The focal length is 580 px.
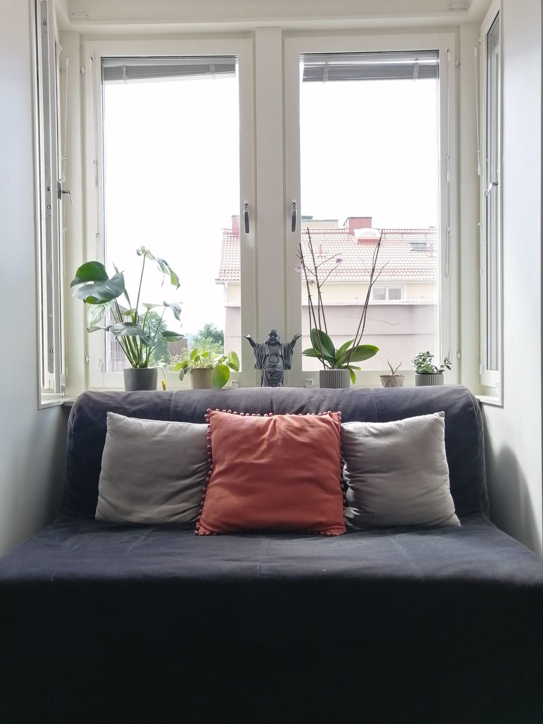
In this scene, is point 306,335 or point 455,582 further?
point 306,335

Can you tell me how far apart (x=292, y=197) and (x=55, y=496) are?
62.1 inches

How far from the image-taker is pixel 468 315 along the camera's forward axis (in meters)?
2.53

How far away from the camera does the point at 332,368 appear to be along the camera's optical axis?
2.41 metres

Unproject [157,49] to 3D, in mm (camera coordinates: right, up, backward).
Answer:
(-496, 1367, -2541)

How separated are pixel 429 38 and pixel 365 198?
73 centimetres

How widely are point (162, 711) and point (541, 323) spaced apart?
1508 mm

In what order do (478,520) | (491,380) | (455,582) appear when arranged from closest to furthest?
(455,582), (478,520), (491,380)

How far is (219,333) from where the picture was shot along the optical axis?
8.48 feet

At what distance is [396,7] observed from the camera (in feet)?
8.09

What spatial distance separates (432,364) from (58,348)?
156cm

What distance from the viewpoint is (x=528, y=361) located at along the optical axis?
6.08 ft

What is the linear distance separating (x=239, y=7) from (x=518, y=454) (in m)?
2.13

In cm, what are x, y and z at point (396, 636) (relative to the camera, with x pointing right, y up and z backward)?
(31, -69, -146)

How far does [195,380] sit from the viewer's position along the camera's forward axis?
2.38 meters

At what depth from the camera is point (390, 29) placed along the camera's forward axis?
255cm

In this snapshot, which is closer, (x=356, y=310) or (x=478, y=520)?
(x=478, y=520)

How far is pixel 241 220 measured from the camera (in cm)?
255

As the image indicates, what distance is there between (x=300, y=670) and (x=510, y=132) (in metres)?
1.81

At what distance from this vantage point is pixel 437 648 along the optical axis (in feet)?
4.78

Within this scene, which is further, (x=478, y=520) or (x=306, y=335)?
(x=306, y=335)

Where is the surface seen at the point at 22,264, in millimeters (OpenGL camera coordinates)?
(-872, 343, -2035)

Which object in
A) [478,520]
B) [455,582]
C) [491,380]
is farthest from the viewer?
[491,380]
